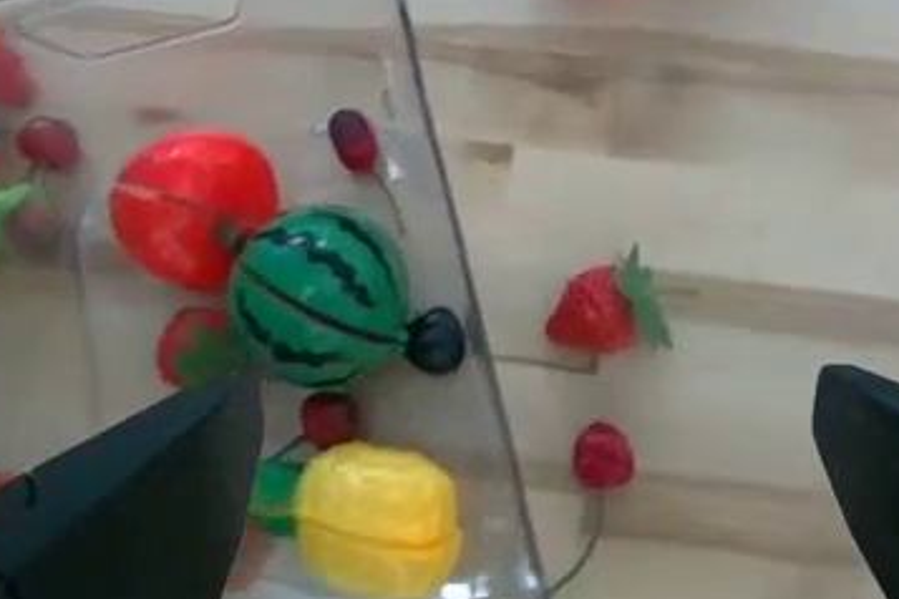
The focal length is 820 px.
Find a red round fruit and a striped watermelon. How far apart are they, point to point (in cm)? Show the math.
Red round fruit: at (195, 197), depth ≈ 28.3 cm
Striped watermelon: at (318, 280), depth ≈ 26.4 cm
Offset across the image ≈ 5.5 cm
Depth offset = 28.3 - 26.4 = 1.9 cm
Distance = √(offset across the image² + depth offset²) = √(5.5² + 1.9²) = 5.8 cm
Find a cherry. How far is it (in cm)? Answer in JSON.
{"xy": [49, 139], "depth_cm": 33.1}
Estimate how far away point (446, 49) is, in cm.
34.9
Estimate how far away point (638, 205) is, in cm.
32.4
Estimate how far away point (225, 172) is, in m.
0.287
